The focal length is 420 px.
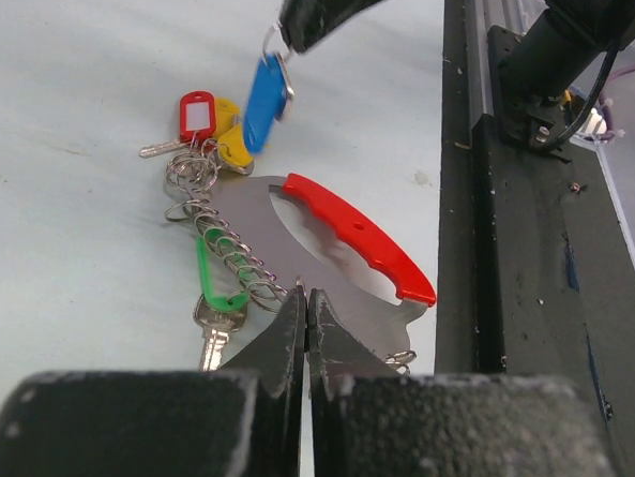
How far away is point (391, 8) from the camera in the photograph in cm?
44.1

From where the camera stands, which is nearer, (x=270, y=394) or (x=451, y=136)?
(x=270, y=394)

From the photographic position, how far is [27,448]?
3.0 cm

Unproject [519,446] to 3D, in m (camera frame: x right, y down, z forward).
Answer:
(0.015, 0.015, 0.031)

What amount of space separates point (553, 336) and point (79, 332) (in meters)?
0.261

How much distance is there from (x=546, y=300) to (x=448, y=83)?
0.247m

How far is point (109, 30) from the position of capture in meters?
0.290

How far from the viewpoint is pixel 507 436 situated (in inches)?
1.22

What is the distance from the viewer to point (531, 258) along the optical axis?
28.9 cm

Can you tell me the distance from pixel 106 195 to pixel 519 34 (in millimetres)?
478

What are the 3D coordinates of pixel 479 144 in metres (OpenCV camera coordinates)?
(0.139, -0.081, 0.361)

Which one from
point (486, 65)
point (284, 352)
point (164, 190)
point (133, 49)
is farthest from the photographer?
point (486, 65)

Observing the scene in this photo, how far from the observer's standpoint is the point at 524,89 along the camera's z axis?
1.288 feet

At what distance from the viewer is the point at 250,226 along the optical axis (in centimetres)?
23.3

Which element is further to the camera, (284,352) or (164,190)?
(164,190)

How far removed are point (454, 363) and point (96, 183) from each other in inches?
8.66

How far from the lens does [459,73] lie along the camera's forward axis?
44.1 centimetres

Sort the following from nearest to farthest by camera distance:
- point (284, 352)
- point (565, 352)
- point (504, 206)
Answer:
1. point (284, 352)
2. point (565, 352)
3. point (504, 206)

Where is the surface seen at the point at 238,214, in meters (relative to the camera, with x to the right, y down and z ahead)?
(-0.045, -0.013, 0.235)

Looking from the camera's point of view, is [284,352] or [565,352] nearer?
[284,352]

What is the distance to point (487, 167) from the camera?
336 millimetres

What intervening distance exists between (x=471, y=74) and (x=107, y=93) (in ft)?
1.160

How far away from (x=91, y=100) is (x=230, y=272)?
0.142 m
